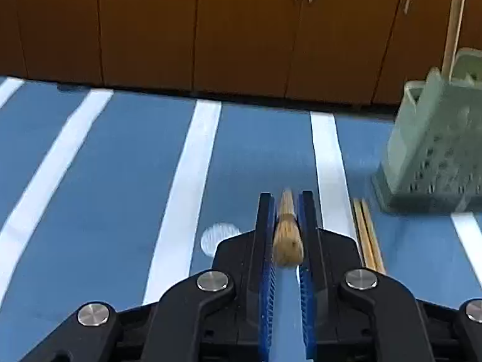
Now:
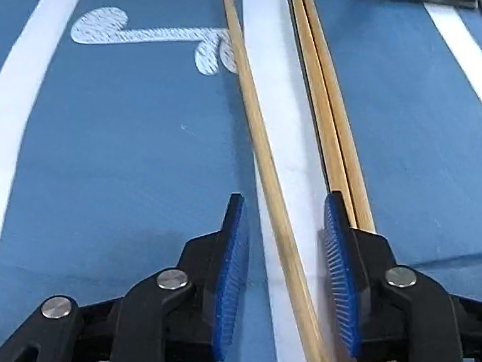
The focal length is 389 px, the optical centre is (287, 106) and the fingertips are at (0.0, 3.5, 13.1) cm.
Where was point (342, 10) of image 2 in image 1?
[392, 229]
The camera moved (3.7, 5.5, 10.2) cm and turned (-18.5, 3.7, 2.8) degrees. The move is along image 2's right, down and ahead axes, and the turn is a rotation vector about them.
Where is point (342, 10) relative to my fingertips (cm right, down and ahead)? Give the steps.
In image 1: (392, 229)
Lens distortion: too large to triangulate
Depth ≈ 23.6 cm
Right of the camera ≈ 3.5 cm
Down from the camera ≈ -6.0 cm
Offset = (right, down, depth) - fingertips = (3.5, -6.0, 23.6) - (0.0, 3.5, 13.1) = (3.5, -9.5, 10.5) cm
Between the fingers? no
